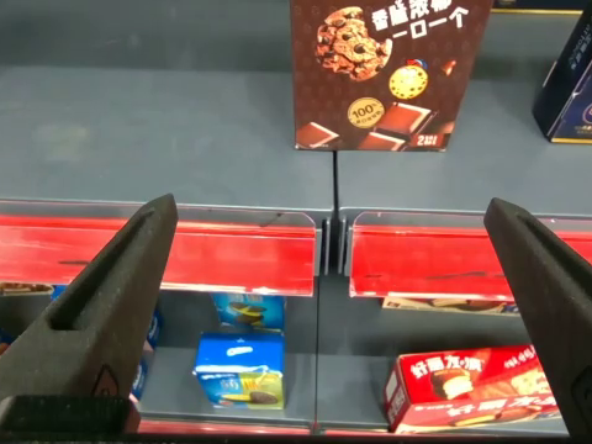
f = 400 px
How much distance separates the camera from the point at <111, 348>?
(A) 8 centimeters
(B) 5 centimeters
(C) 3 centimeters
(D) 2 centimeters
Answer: A
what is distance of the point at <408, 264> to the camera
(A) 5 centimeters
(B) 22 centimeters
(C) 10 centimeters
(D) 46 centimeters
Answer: B
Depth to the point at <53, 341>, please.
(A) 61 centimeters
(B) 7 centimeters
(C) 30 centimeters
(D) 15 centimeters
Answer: B
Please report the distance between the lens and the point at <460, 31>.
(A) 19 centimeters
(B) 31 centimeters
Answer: A
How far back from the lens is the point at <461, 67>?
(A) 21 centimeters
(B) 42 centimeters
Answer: A
